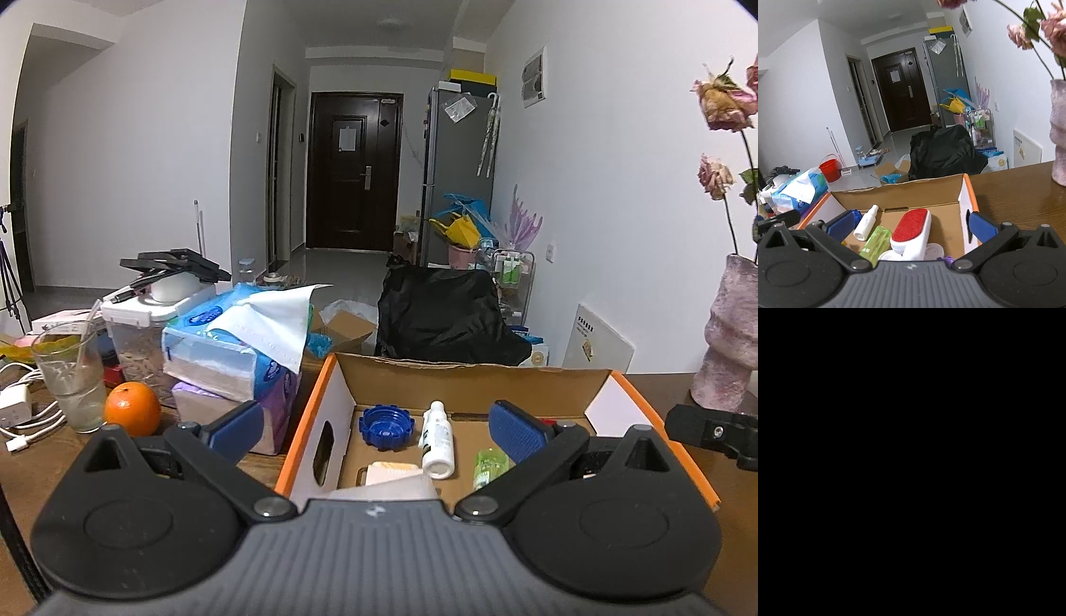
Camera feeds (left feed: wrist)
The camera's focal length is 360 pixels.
Question: What's the minimum gripper opening that fits around the blue ridged cap at pixel column 387, row 424 in mm?
Answer: about 54 mm

Question: The white bottle at pixel column 438, row 445 — depth in mm?
Answer: about 300 mm

Question: hey which is further back, the green bottle at pixel column 488, row 467 or the open cardboard box at pixel column 474, row 379
Answer: the open cardboard box

